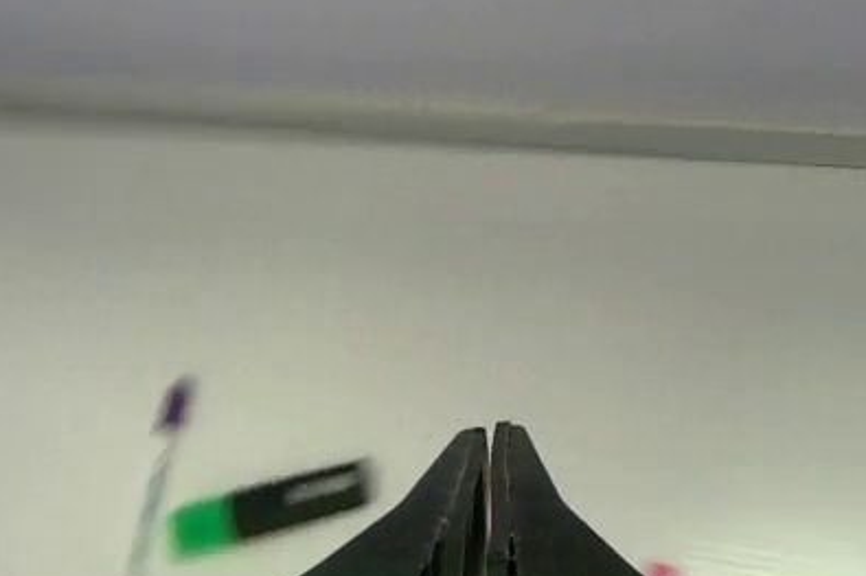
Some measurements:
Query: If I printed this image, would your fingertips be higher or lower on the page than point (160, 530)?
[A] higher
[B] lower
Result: [A] higher
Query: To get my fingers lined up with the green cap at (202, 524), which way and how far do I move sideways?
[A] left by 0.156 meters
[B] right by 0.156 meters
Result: [A] left by 0.156 meters
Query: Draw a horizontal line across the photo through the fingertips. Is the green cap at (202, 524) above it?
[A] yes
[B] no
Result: [B] no
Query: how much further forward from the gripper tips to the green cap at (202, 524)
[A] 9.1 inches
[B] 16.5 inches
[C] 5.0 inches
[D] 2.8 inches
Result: [C] 5.0 inches
